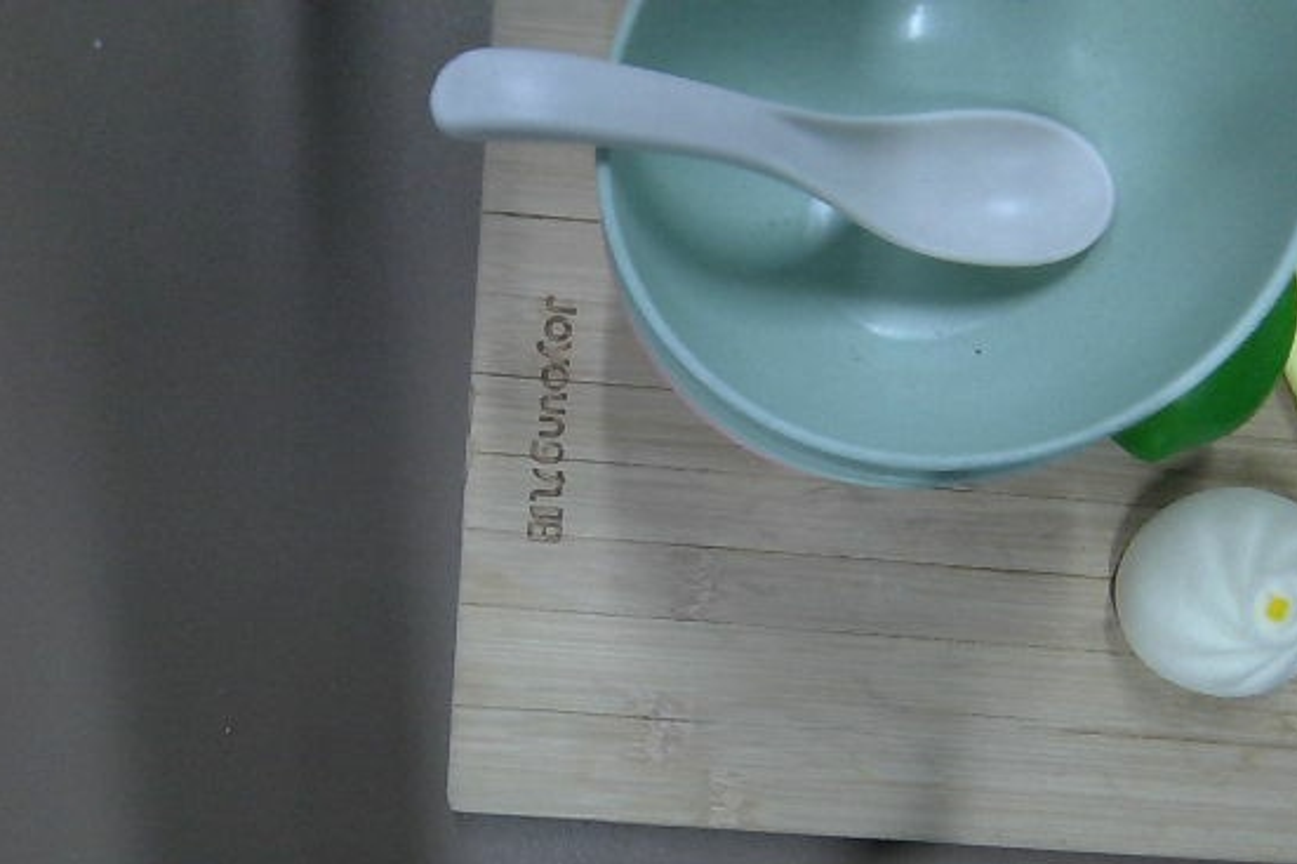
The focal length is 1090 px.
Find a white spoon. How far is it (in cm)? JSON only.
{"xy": [966, 187], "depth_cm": 24.4}
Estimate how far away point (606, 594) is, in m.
0.321
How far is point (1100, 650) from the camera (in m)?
0.327
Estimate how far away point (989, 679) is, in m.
0.327
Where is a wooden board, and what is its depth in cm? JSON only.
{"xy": [756, 646], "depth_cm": 32.4}
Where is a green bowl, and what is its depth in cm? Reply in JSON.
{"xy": [860, 359], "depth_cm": 25.4}
